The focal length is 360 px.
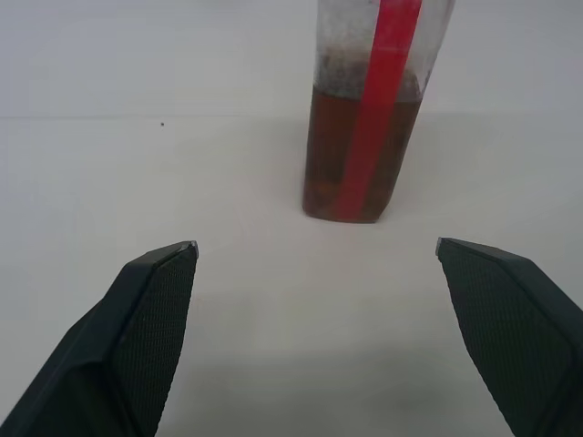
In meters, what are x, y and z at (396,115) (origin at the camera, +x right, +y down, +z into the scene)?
(0.040, -0.040, 0.136)

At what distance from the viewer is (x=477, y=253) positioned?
84 mm

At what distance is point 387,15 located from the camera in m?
0.11

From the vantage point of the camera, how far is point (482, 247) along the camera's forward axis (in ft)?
0.29

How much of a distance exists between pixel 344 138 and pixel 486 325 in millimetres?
89

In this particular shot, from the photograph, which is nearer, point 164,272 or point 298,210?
point 164,272

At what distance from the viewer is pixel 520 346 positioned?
2.68 inches

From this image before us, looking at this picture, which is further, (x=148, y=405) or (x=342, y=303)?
(x=342, y=303)

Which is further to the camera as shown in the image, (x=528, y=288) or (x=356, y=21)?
(x=356, y=21)

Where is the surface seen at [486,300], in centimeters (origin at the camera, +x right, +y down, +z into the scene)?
(4.3, 1.8, 7.9)

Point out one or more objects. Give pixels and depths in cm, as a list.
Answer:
- reddish-brown drink [351, 150]: 14.8 cm

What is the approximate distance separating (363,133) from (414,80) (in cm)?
2.6

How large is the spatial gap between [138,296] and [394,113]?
4.36 inches

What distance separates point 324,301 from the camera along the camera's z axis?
0.14m

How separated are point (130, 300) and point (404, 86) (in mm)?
114

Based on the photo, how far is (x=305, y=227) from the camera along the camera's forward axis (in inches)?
7.07

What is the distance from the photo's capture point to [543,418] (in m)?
0.06

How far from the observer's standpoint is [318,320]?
0.13 m
